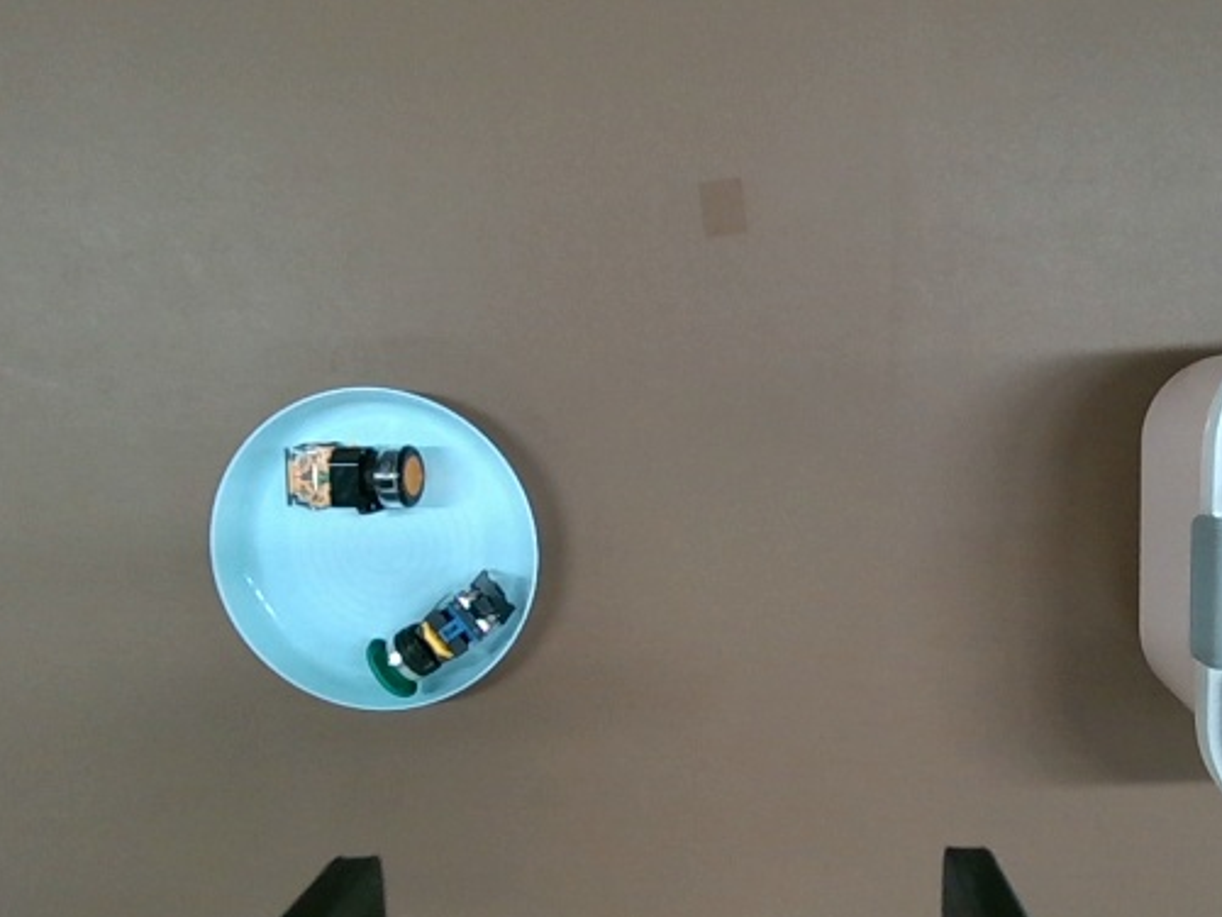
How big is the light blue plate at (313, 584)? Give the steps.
Real size ≈ 18.6 cm
Edges: (210, 548), (537, 548)
Size in the image = 537 - 210 = 327 px
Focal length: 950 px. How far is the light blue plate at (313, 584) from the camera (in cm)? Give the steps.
Distance from the camera = focal length × real size / size in the image = 950 × 18.6 / 327 = 54.0 cm
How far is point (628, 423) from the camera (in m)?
0.536
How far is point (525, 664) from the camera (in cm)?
55.7
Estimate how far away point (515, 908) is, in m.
0.579
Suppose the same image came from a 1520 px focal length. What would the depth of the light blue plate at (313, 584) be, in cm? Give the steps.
Distance from the camera = focal length × real size / size in the image = 1520 × 18.6 / 327 = 86.5 cm
